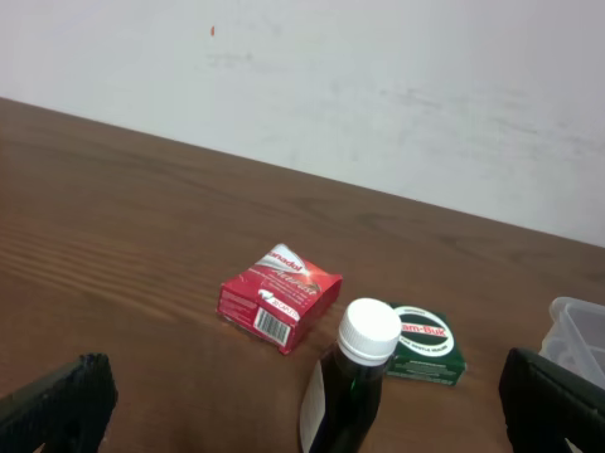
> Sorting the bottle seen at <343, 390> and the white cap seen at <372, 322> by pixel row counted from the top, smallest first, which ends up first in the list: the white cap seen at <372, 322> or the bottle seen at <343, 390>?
The white cap.
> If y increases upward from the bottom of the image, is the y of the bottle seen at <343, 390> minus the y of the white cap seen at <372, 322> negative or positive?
Negative.
